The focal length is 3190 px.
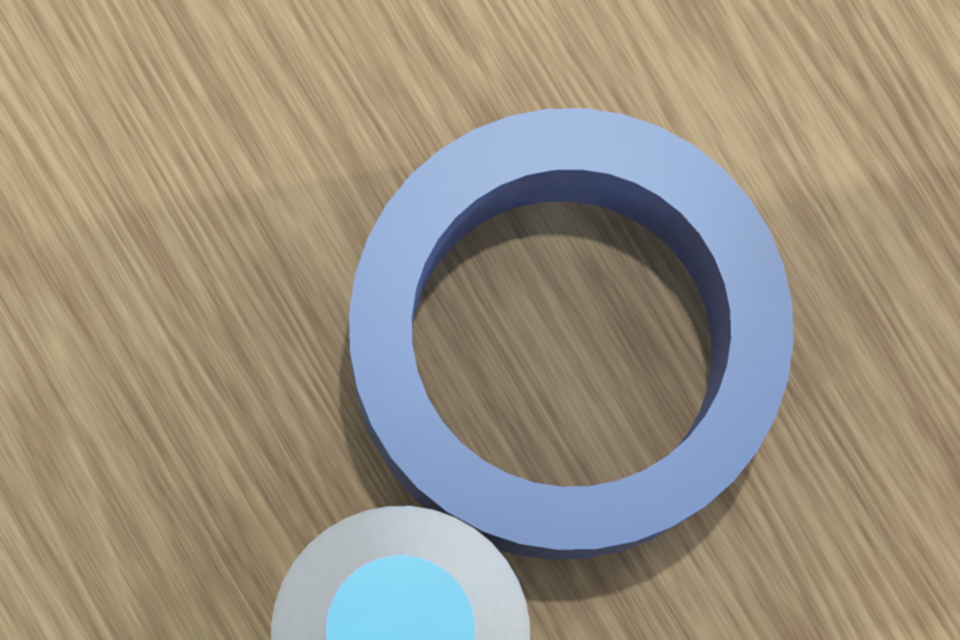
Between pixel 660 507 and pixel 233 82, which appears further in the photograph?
pixel 233 82

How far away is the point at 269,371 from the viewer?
802 mm

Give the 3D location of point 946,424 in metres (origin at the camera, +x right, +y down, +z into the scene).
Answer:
(0.118, 0.026, 0.804)

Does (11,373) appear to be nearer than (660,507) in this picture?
No

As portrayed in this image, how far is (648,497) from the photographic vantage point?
29.61 inches

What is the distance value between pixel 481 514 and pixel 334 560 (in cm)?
8.1

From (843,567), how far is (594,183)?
116 millimetres

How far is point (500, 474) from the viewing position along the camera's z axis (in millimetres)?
752

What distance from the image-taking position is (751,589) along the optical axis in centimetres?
79.8

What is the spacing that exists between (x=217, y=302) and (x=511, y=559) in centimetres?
9.8

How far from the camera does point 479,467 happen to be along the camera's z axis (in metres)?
0.752

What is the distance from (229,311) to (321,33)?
7.5cm

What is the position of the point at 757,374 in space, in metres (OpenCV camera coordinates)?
(0.066, 0.013, 0.756)

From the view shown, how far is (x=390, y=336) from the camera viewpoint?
0.755 m

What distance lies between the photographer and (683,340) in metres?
0.805

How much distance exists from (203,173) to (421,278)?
0.073m

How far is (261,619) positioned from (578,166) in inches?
5.49

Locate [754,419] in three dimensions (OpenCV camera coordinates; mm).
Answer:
(65, 24, 755)

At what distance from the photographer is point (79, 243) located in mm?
804

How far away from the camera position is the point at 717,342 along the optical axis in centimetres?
78.9
